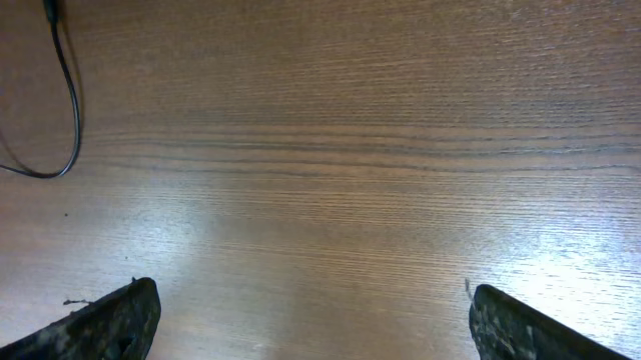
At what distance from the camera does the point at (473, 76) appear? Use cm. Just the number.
18.8
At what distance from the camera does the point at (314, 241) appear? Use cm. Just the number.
25.4
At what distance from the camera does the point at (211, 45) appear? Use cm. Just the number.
22.5
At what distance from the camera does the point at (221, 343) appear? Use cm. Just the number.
32.2
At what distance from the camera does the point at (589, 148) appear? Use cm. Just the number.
18.4
